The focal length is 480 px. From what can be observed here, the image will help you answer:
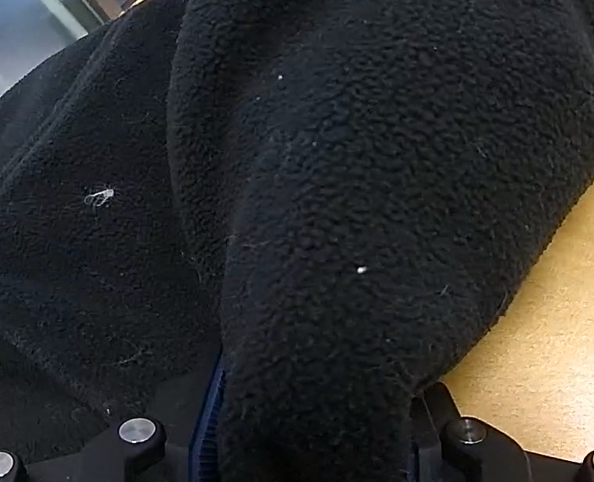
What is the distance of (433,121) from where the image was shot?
77 mm

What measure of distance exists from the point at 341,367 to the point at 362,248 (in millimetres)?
19

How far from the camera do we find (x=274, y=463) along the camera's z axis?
78mm

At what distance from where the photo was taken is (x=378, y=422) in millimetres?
76

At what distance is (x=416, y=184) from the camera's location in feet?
0.26

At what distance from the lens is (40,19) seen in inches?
49.07

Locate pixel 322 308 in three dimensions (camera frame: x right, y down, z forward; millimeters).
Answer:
(4, 11, 76)

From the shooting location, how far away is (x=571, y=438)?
0.18 metres

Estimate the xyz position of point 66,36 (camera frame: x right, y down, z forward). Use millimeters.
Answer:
(-750, -655, 1335)

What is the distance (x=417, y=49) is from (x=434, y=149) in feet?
0.06

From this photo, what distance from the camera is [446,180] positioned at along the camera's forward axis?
0.258 feet

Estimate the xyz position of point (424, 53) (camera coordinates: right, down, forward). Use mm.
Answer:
(22, -32, 75)

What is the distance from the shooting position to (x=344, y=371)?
0.244ft

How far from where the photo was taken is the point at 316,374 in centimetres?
7.4

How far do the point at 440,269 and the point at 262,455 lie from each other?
4.4cm
